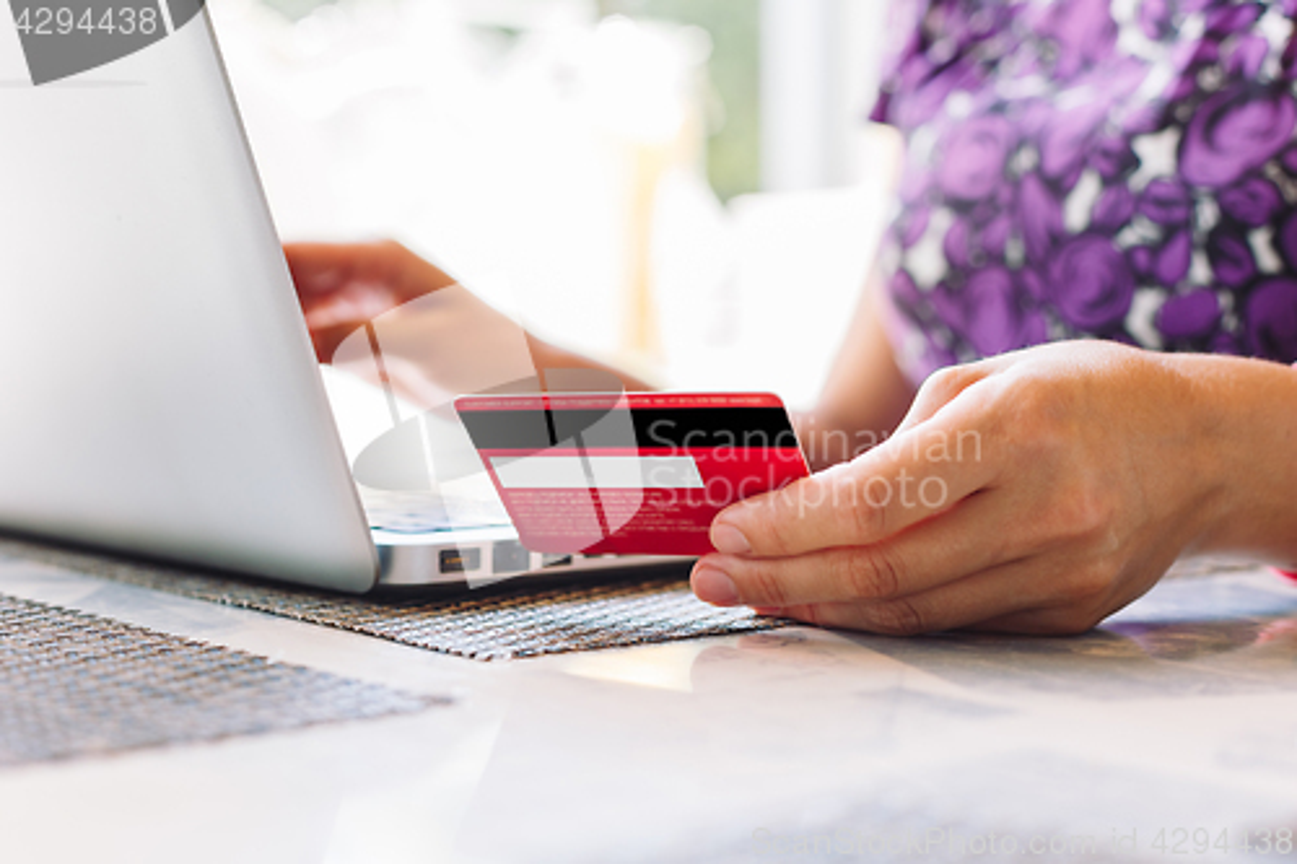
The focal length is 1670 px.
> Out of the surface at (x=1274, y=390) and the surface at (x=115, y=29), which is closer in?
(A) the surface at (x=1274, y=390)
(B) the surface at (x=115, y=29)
(B)
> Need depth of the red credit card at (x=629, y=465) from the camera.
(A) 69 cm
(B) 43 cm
(B)
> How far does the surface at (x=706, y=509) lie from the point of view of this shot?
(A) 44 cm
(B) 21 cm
(A)
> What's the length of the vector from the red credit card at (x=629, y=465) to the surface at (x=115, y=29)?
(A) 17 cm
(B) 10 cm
(A)
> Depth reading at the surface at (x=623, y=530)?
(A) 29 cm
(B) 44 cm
(B)
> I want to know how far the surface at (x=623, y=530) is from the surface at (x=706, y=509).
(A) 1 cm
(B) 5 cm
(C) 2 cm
(C)
